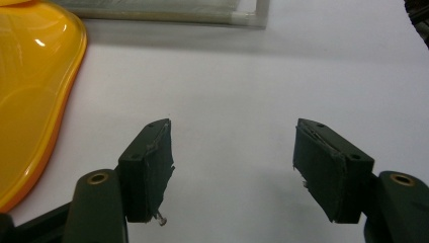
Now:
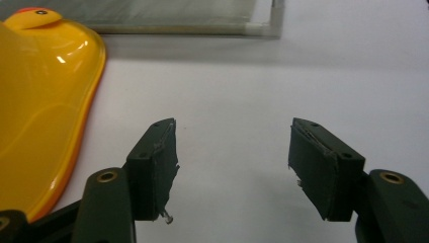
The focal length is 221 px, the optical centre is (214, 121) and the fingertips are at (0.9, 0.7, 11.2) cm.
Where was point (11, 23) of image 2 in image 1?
out of view
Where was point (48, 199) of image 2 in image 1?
[22, 185]
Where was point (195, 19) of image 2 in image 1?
[181, 6]
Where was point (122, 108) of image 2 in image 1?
[105, 94]
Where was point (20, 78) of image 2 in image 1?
out of view
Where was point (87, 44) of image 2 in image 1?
[67, 27]
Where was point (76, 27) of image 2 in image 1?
[55, 9]
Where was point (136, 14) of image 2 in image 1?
out of view
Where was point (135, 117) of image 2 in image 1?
[118, 103]
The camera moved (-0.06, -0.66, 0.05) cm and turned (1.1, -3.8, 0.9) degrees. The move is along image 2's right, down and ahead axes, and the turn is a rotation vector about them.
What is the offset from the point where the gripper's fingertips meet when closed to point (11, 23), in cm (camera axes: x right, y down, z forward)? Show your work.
Match in image 1: out of view, so can't triangulate
Depth ~ 18.7 cm
Right of the camera = (x - centre x) * depth / focal length = (11 - 214) * 18.7 / 221 = -17.2 cm
Down from the camera = (y - centre y) * depth / focal length = (23 - 121) * 18.7 / 221 = -8.3 cm
From the fingertips = (right, down, depth) - fingertips = (-17.2, -8.3, 18.7) - (0.9, 0.7, 11.2) = (-18.1, -9.0, 7.5) cm
Would the fingertips close on that exact spot? no
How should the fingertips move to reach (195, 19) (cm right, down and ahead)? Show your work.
Match in image 1: (181, 6)
Lens distortion: small
With the camera's turn undone = (181, 6) rotated by (-1.1, 3.8, -0.9) degrees = (194, 13)
Parallax in y = 13 - 19 = -6 px, too small to triangulate
Depth ~ 22.7 cm
Right of the camera = (x - centre x) * depth / focal length = (195 - 214) * 22.7 / 221 = -2.0 cm
Down from the camera = (y - centre y) * depth / focal length = (19 - 121) * 22.7 / 221 = -10.5 cm
From the fingertips = (right, down, depth) - fingertips = (-2.0, -10.5, 22.7) - (0.9, 0.7, 11.2) = (-2.9, -11.2, 11.5) cm
Would the fingertips close on that exact spot? no
